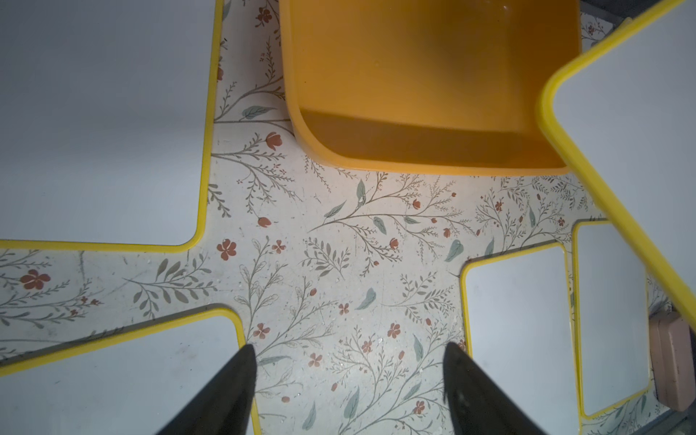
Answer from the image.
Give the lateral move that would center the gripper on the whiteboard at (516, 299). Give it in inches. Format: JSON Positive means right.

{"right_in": 9.5}

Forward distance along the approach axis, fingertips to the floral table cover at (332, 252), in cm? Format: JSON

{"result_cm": 15.1}

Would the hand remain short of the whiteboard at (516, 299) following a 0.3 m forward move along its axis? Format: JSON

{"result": false}

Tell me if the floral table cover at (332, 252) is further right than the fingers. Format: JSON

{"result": false}

